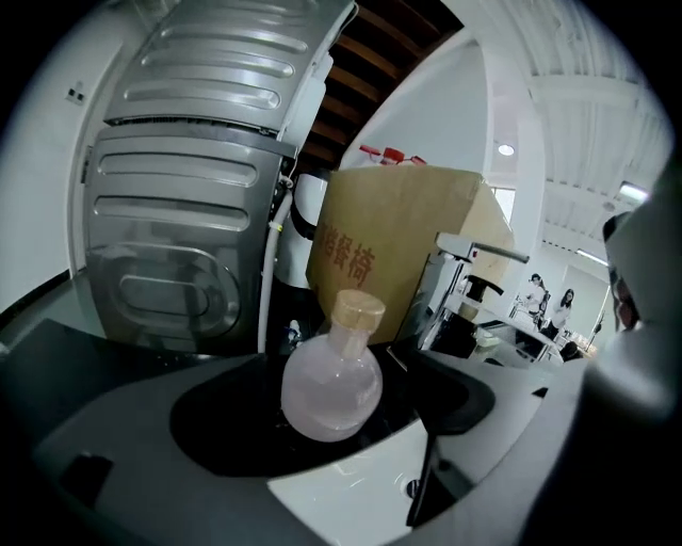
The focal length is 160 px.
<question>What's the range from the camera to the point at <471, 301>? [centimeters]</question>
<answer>14 cm</answer>
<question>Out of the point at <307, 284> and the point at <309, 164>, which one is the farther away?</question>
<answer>the point at <309, 164></answer>
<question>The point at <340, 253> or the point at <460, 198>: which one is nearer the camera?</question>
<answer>the point at <460, 198></answer>
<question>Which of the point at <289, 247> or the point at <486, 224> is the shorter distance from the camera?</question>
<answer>the point at <486, 224></answer>
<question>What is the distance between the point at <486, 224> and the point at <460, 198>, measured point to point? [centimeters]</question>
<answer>8 cm</answer>
